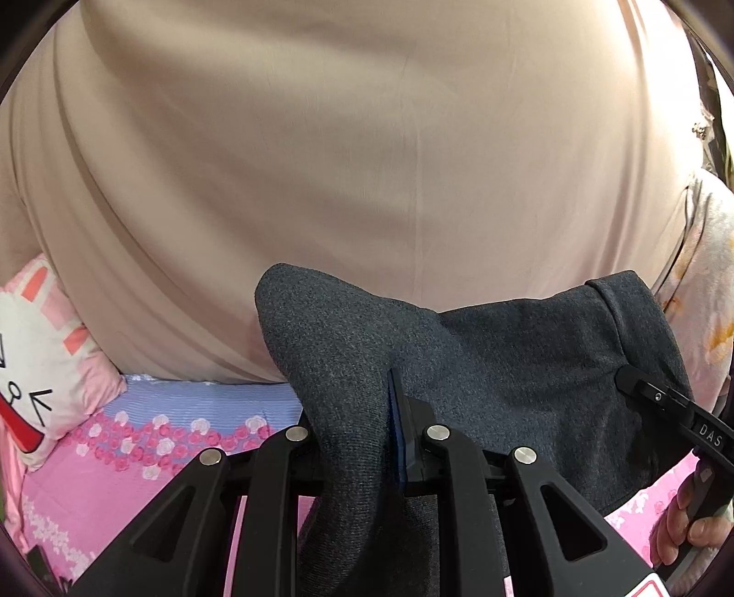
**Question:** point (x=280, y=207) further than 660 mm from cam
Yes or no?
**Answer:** no

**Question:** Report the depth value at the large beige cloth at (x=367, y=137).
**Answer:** 235 mm

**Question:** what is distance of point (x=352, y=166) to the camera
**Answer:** 250 mm

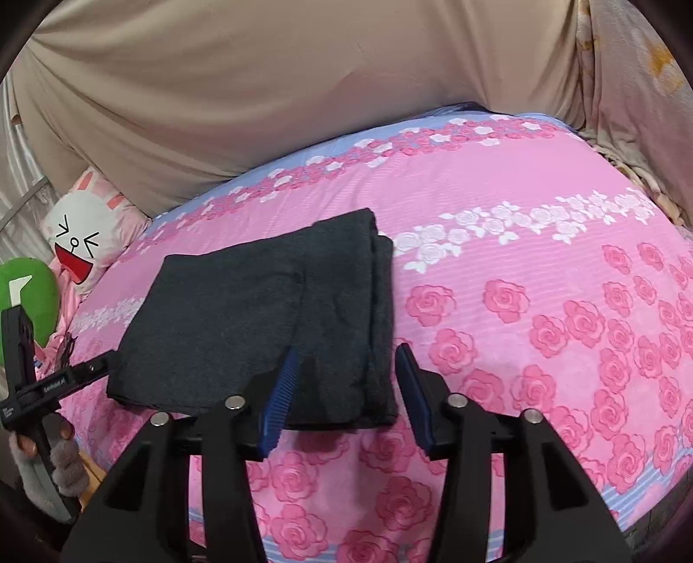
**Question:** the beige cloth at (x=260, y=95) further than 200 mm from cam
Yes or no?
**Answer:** yes

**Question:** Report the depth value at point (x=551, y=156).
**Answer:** 276 mm

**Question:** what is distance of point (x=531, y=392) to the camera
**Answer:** 119 mm

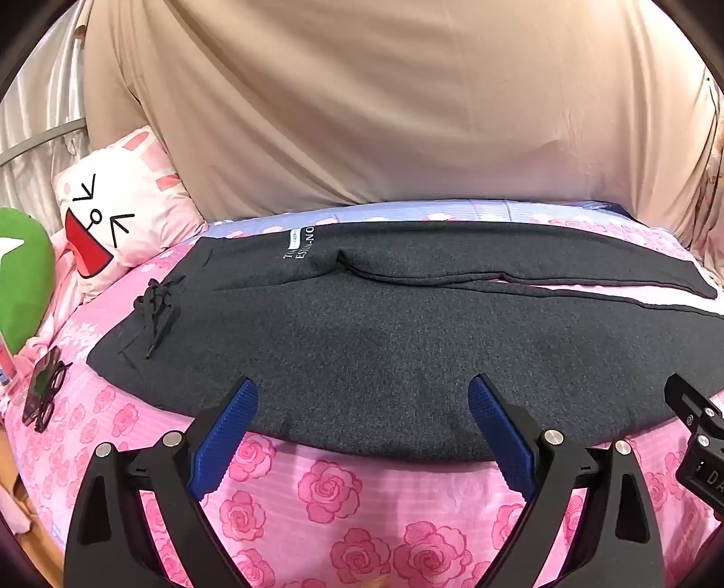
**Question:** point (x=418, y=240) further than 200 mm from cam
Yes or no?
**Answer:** yes

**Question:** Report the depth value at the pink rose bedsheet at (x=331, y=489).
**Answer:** 125 mm

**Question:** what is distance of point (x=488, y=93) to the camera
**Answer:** 303 mm

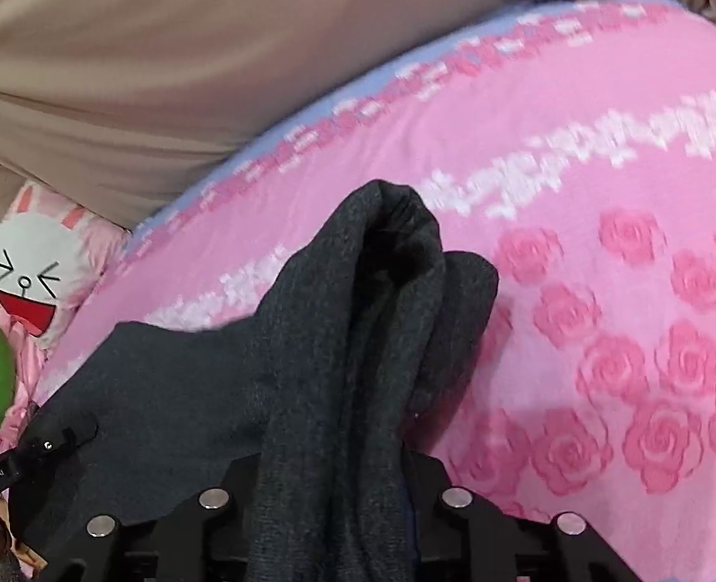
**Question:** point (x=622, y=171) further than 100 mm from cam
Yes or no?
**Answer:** yes

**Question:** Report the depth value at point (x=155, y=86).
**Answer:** 463 mm

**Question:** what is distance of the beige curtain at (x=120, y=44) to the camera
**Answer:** 393 mm

